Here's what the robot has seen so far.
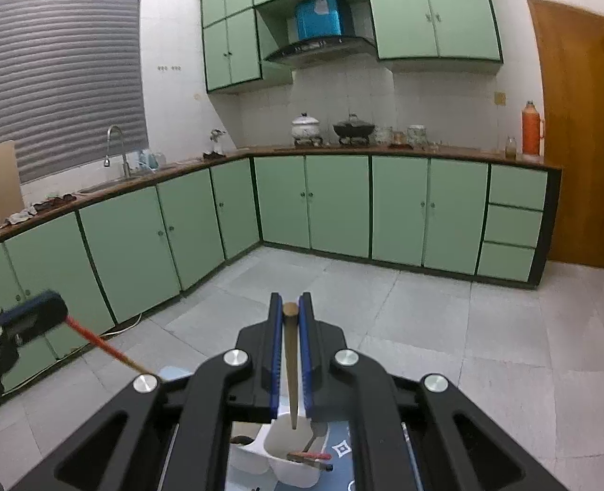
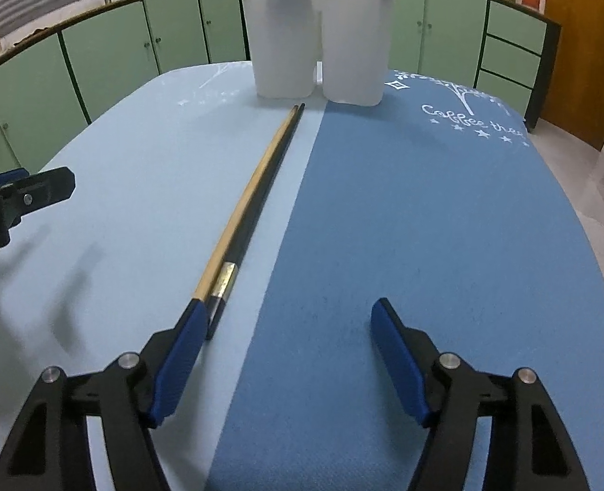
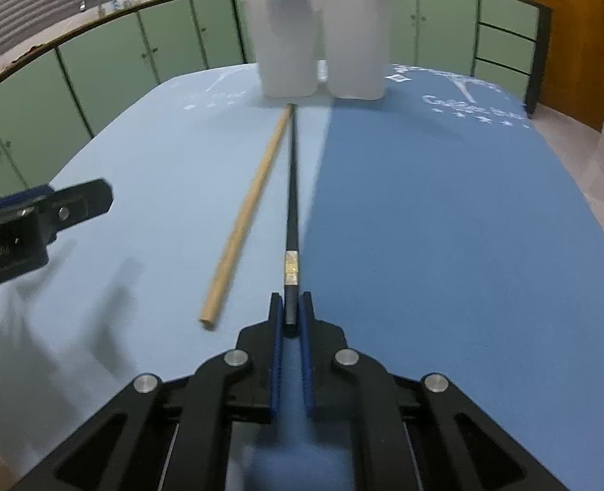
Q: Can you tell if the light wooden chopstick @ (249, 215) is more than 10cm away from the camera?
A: yep
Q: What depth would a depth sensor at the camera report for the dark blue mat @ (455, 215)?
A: 16cm
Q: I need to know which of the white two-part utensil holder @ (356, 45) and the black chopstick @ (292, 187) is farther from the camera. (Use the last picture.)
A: the white two-part utensil holder
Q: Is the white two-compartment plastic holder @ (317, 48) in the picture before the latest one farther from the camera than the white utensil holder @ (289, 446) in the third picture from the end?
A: nope
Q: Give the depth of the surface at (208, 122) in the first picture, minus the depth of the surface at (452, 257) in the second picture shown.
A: 221cm
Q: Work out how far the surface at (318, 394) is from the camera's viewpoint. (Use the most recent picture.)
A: 7cm
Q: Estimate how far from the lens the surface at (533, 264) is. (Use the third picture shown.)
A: 13cm
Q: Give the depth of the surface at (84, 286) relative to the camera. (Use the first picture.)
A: 119cm
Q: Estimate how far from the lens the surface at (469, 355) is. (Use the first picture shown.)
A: 111cm
